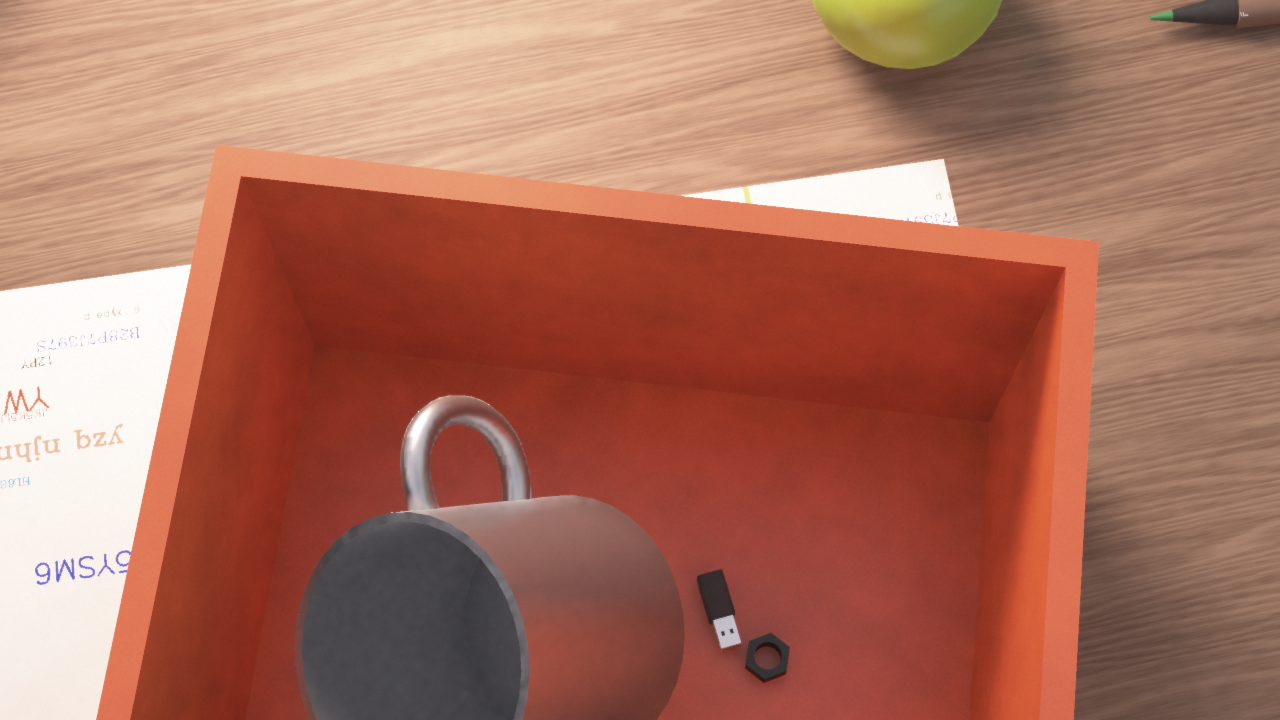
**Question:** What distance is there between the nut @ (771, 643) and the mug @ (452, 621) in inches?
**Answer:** Roughly 5.5 inches

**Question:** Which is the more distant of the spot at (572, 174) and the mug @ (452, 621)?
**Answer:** The spot at (572, 174)

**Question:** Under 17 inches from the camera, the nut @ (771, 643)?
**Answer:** No

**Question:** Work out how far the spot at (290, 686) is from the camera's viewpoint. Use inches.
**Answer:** Roughly 32.4 inches

